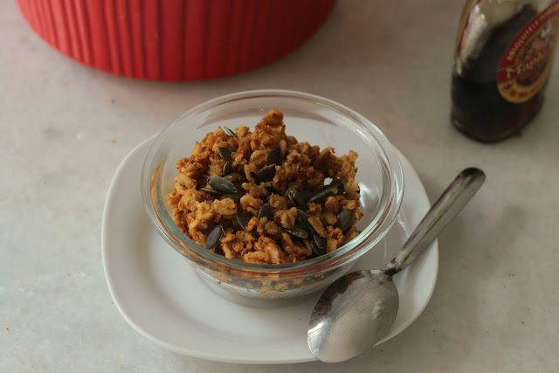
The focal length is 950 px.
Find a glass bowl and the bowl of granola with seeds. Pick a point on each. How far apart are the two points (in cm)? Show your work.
Glass bowl: at (307, 129), depth ≈ 52.0 cm
Bowl of granola with seeds: at (272, 189), depth ≈ 46.0 cm
Gap across the image ≈ 3.8 cm
Depth gap = 52.0 - 46.0 = 6.0 cm
Distance = √(gap across the image² + depth gap²) = √(3.8² + 6.0²) = 7.1 cm
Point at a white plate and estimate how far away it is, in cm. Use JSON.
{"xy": [214, 315], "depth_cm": 45.7}
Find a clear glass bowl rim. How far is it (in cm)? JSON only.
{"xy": [290, 267], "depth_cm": 42.3}
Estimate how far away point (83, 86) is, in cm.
60.1
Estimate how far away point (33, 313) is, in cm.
47.0
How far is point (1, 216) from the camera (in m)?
0.51
